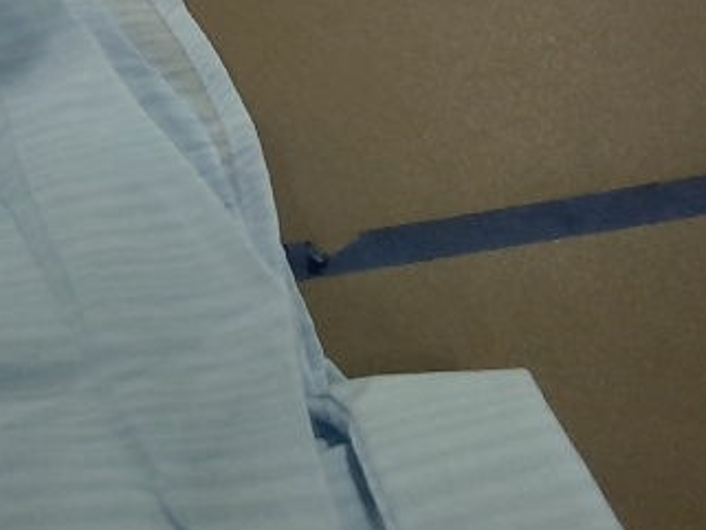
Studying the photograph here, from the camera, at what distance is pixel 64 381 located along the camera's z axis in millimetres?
216

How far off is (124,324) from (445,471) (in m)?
0.076

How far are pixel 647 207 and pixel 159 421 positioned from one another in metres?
0.118

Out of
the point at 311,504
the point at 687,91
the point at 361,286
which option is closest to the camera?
the point at 311,504

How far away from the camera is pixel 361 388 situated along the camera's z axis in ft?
0.701

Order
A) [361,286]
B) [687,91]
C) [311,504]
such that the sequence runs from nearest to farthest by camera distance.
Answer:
[311,504]
[361,286]
[687,91]

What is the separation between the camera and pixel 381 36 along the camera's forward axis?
0.859 ft

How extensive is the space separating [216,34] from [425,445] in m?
0.124

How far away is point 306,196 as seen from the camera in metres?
0.240

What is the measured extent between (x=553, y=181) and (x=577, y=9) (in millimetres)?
53

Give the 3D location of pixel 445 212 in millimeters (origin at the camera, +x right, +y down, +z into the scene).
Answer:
(21, -12, 236)

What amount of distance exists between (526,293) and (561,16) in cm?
8.0

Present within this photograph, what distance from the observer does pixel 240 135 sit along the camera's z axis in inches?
9.59

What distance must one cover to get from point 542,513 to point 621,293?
54mm

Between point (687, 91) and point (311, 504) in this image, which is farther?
point (687, 91)

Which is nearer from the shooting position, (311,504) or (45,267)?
(311,504)

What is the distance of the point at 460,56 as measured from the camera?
258mm

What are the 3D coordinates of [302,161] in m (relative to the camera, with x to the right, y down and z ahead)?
(-0.012, -0.025, 0.244)

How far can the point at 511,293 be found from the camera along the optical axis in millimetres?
226

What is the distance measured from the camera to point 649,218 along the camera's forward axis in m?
0.234

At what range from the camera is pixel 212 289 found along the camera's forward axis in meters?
0.224

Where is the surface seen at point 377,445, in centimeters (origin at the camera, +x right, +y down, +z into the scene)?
(0.5, 3.6, 20.7)

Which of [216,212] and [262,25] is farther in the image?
[262,25]
